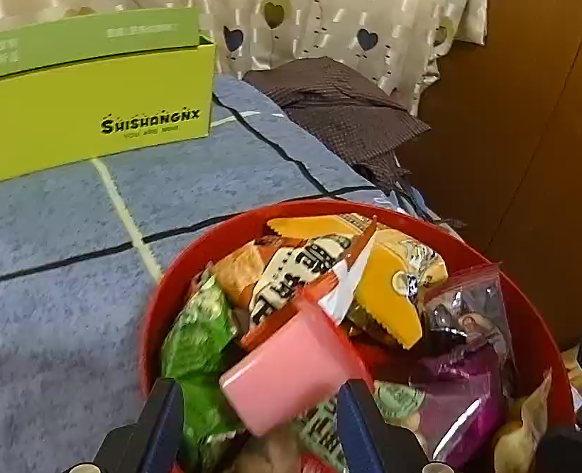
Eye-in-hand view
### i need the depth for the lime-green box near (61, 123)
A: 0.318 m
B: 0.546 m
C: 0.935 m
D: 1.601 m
A

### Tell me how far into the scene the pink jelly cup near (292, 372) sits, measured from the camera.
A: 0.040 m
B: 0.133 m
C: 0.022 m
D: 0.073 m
B

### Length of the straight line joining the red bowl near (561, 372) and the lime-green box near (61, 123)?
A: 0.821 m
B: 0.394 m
B

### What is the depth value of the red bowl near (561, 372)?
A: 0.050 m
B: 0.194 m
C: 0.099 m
B

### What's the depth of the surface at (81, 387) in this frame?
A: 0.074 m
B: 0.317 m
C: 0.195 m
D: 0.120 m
C

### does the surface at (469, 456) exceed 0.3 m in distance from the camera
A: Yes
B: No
B

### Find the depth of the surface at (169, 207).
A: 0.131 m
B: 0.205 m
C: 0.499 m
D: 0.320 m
D

